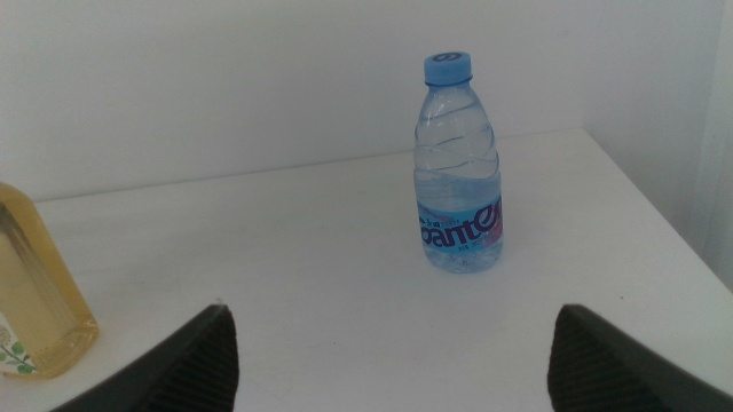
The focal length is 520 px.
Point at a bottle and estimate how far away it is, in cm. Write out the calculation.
Pixel: (456, 156)
Endpoints: (451, 53), (461, 271)
Size in pixels = √((461 - 451)² + (271 - 53)²) = 218 px
True size ≈ 16.4 cm
Depth = focal length · true size / size in pixels = 520 · 16.4 / 218 = 39.1 cm
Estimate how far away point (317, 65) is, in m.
0.584
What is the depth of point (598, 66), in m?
0.574
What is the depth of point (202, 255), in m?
0.496
